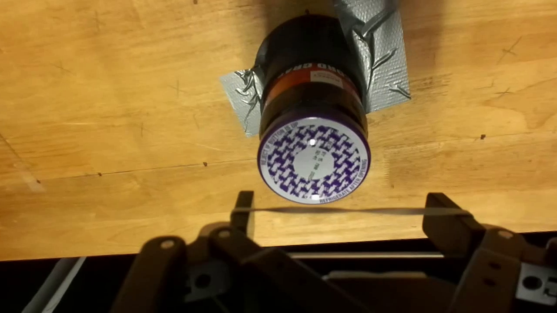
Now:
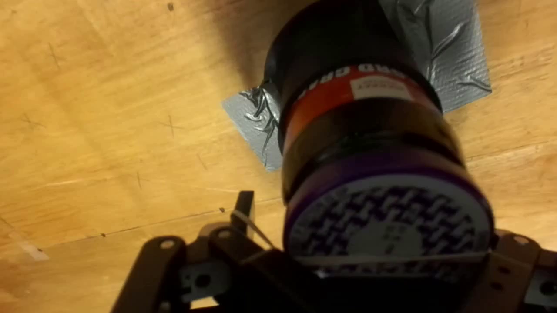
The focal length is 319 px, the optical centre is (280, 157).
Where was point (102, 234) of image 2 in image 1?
[99, 174]
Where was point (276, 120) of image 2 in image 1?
[259, 96]
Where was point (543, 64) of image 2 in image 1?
[444, 84]
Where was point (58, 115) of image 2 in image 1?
[87, 67]
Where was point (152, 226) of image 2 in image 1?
[145, 171]
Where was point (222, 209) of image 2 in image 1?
[205, 163]
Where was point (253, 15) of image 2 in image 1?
[253, 17]
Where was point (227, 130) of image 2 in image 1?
[221, 99]
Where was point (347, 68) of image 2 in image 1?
[310, 64]
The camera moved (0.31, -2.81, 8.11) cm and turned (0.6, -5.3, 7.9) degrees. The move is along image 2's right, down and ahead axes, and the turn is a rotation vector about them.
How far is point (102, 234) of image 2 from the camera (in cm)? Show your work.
Same point in image 1: (99, 174)
Lens distortion: small
With the camera's turn undone = (99, 174) rotated by (-0.6, 5.3, -7.9) degrees = (140, 198)
Disparity in x = 140 - 102 = 38 px
Pixels from centre = 140 - 280 = -140 px
Depth = (focal length * move right - pixels from centre * move ahead) / disparity = (319 * 0.31 - (-140) * 8.11) / 38 = (98.89 - (-1135.4)) / 38 = 1234.29 / 38 = 32.5 cm
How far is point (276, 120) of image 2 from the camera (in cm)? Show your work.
Same point in image 1: (259, 96)
Lens distortion: small
With the camera's turn undone = (259, 96) rotated by (-0.6, 5.3, -7.9) degrees = (281, 101)
Disparity in y = 101 - 120 = -19 px
Pixels from centre = 101 - 157 = -56 px
Depth = (focal length * move down - pixels from centre * move ahead) / disparity = (319 * (-2.81) - (-56) * 8.11) / (-19) = (-896.39 - (-454.16)) / (-19) = -442.23 / (-19) = 23.3 cm
